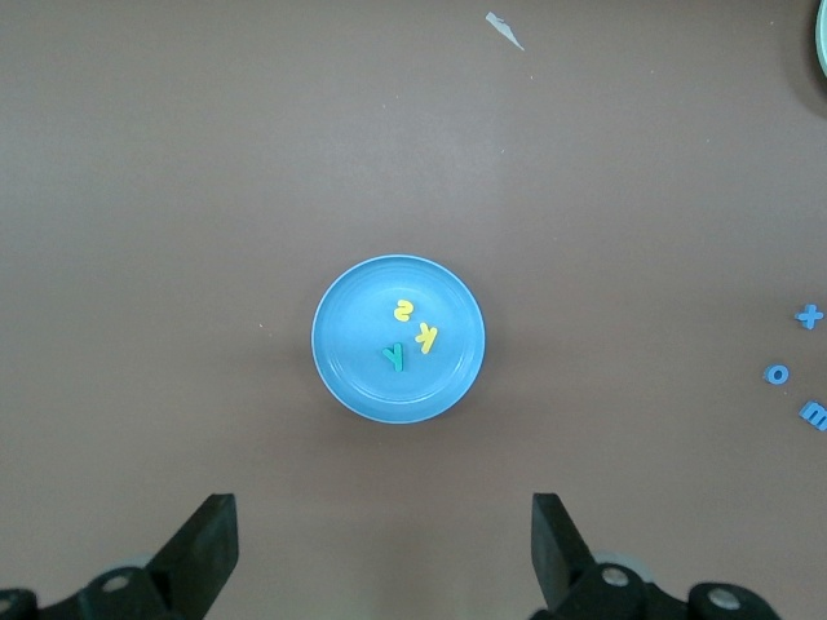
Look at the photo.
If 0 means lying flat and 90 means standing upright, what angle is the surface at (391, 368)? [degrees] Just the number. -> 5
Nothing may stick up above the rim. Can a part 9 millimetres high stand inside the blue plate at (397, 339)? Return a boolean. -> true
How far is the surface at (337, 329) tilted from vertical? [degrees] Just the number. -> 71
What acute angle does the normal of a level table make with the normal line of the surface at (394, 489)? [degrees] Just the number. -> 0
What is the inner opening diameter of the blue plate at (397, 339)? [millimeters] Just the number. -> 185
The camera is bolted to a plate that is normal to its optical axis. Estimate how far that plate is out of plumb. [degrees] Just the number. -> 82
